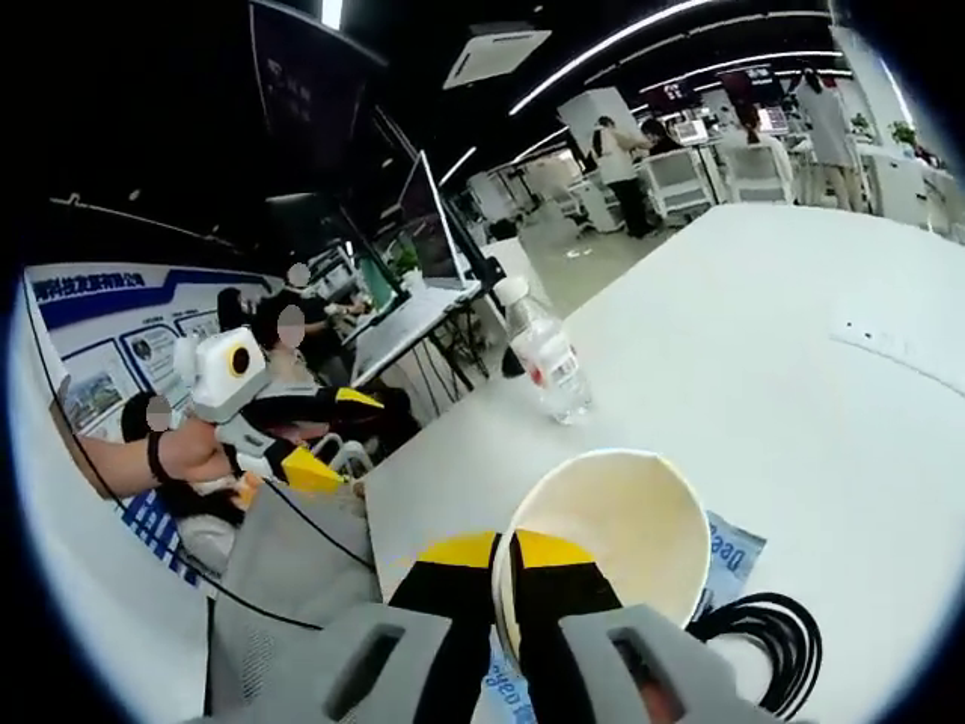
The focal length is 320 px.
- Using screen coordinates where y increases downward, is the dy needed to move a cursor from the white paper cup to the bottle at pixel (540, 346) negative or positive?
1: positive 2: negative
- 2
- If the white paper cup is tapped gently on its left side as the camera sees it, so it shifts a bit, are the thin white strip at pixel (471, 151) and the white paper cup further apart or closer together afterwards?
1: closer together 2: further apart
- 2
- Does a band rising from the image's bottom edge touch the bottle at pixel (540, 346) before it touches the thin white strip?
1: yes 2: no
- 1
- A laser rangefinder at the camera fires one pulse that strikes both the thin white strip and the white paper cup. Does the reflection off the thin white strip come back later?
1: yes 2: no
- 1
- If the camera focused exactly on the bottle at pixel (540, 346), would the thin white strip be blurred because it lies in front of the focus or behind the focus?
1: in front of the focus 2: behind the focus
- 2
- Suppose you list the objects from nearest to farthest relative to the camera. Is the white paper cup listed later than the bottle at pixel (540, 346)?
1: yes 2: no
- 2
